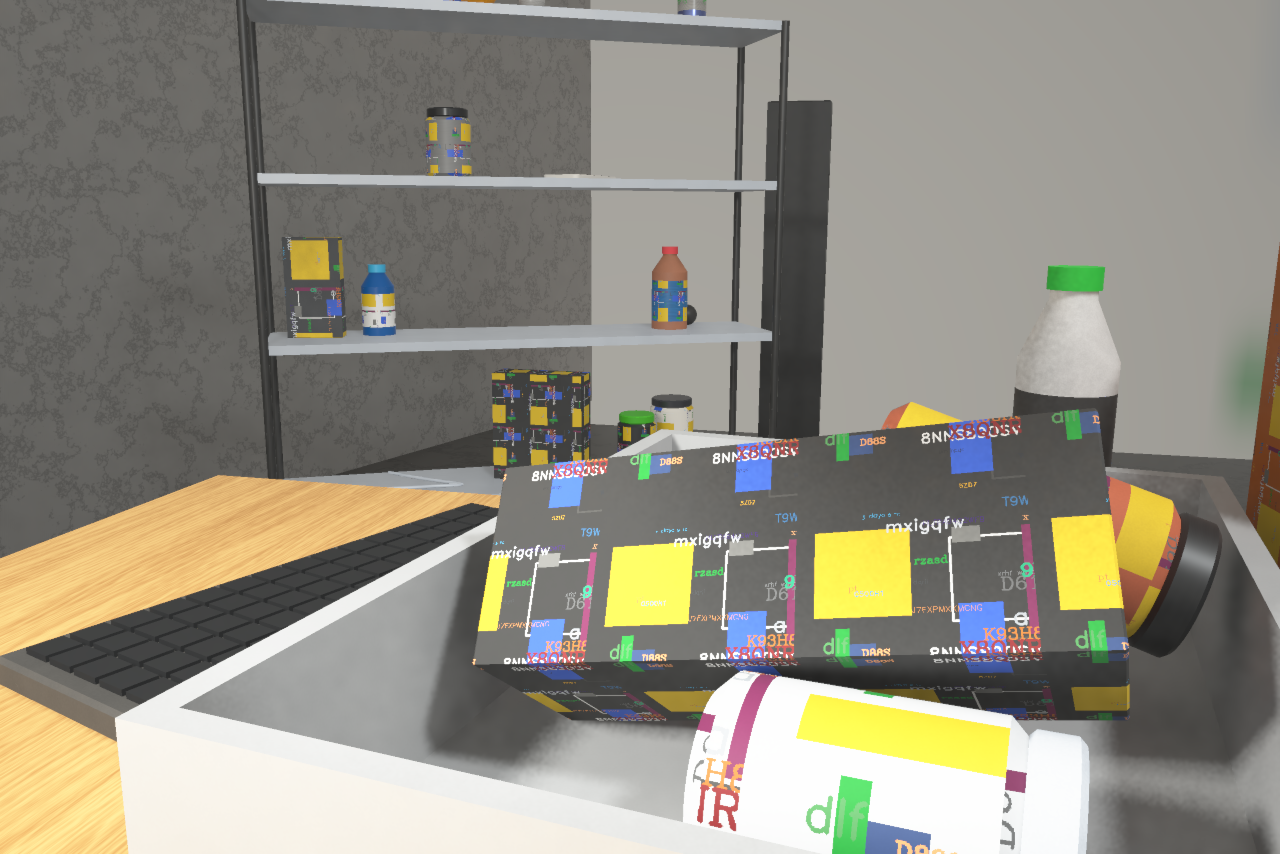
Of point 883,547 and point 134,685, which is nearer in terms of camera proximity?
point 883,547

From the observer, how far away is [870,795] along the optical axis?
0.28 metres

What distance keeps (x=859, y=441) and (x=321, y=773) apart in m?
0.19

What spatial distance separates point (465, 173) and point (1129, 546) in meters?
1.50

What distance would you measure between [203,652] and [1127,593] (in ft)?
1.23

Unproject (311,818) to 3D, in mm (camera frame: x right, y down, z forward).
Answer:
(-78, 93, 249)

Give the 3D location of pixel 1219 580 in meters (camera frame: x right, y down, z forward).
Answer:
(0.246, 0.065, 0.446)

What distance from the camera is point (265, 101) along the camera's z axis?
3717 millimetres

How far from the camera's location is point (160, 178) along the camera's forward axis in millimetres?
3384

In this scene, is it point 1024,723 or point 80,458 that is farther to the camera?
point 80,458

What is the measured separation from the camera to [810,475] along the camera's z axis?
0.34 metres

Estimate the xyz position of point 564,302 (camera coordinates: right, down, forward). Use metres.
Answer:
(-0.399, -0.658, 5.543)

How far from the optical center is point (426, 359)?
461.8 cm

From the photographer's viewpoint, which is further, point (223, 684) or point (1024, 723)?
point (1024, 723)

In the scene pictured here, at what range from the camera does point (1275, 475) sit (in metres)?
0.51

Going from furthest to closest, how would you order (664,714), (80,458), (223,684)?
(80,458) → (664,714) → (223,684)

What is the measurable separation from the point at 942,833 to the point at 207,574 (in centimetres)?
46.2

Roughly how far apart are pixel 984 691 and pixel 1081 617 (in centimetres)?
5.2

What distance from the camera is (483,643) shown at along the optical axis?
360 mm

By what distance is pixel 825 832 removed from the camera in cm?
27.6

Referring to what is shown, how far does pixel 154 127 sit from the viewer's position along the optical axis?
10.981 feet

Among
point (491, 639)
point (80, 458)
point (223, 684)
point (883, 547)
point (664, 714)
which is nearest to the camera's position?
point (223, 684)

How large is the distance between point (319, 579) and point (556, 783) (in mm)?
220
